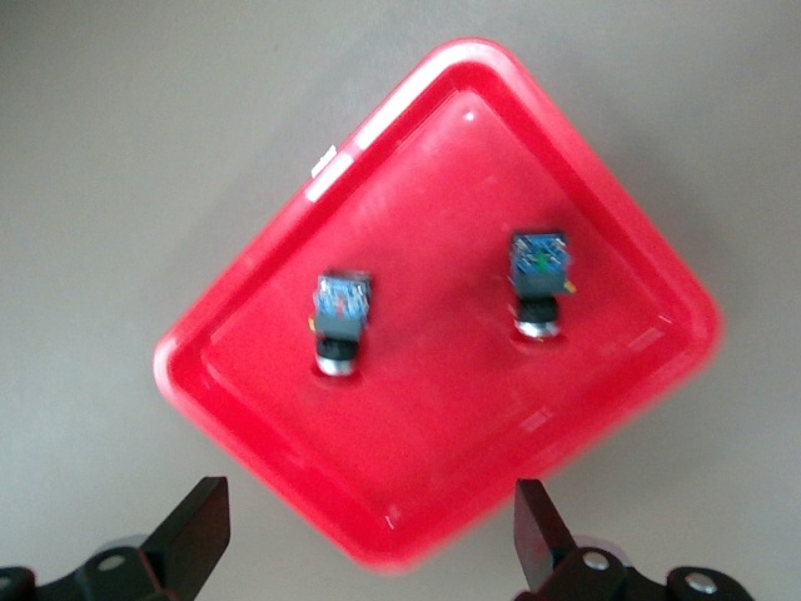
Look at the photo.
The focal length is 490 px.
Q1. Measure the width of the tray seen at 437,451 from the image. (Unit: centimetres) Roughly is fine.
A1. 33

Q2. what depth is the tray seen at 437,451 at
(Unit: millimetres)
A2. 386

